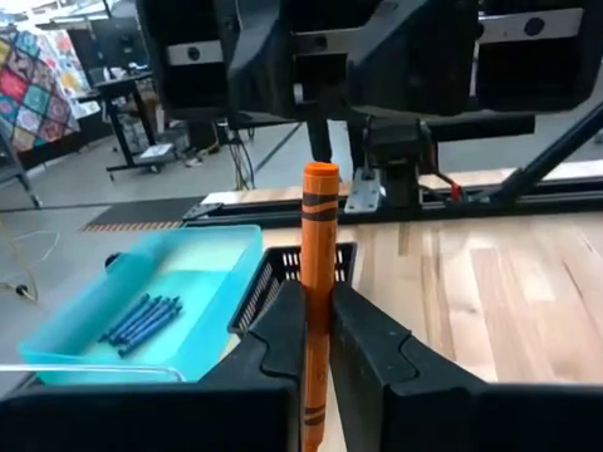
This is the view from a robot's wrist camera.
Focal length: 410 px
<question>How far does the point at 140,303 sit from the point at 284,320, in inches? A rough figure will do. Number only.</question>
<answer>20</answer>
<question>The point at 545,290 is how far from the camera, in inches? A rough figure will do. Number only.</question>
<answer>17</answer>
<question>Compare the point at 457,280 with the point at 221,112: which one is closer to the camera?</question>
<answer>point at 221,112</answer>
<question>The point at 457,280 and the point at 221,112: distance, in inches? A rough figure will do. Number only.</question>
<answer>14</answer>
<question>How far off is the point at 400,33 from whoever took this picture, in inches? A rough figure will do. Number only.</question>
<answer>5</answer>
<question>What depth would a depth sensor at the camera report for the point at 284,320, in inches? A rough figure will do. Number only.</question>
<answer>3</answer>
